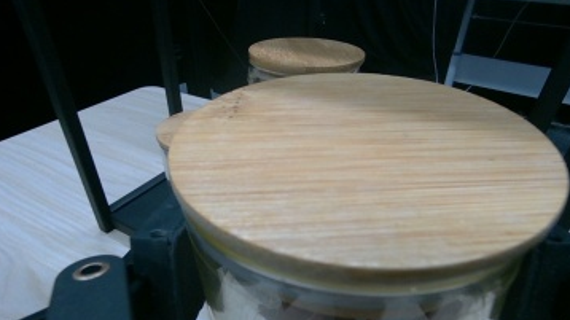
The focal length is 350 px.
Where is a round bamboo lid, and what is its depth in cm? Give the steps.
Pixel: (365, 182)
Edges: (172, 182), (567, 182)
Apparent size = 567 − 172 = 395 px
Physical size ≈ 6.9 cm
Distance = focal length × physical size ÷ apparent size = 350 × 6.9 ÷ 395 = 6.1 cm
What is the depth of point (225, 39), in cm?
167.5
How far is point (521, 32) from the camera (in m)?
1.615
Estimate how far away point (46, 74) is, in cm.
22.4
